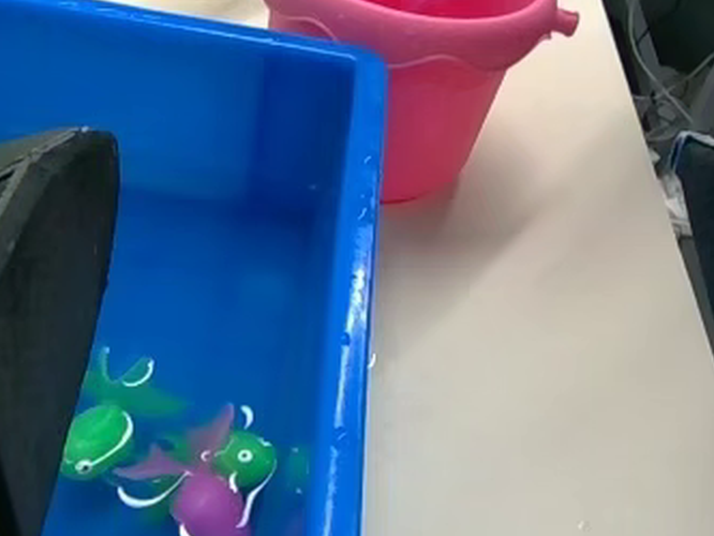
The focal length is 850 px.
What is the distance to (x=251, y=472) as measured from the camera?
223mm

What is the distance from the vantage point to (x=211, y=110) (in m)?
0.28

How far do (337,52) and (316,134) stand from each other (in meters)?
0.03

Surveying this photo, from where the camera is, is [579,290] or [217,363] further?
[579,290]

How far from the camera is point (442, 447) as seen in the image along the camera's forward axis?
27.2 centimetres

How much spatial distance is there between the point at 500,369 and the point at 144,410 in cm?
12.8

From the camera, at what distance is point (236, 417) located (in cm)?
24.4

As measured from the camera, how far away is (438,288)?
324mm

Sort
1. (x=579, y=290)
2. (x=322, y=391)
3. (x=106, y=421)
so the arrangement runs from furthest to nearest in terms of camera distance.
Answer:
(x=579, y=290) → (x=106, y=421) → (x=322, y=391)

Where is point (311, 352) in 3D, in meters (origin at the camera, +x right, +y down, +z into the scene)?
(-0.012, 0.021, 0.214)

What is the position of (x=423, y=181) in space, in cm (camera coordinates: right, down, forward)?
(2.6, -3.5, 33.4)

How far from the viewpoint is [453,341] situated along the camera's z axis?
307 mm

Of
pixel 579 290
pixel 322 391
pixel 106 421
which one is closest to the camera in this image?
pixel 322 391

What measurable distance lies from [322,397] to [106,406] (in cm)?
7.7

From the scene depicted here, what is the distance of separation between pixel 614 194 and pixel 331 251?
0.713 ft

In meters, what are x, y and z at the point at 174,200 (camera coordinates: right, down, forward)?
(-0.066, -0.025, 0.301)

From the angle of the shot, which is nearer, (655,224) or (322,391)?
(322,391)

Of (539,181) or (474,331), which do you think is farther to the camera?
(539,181)

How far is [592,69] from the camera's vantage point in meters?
0.47

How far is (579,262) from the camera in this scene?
352mm

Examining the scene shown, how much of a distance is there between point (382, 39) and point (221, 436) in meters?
0.14

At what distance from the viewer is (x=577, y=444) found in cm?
28.4

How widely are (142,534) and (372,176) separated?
110 mm
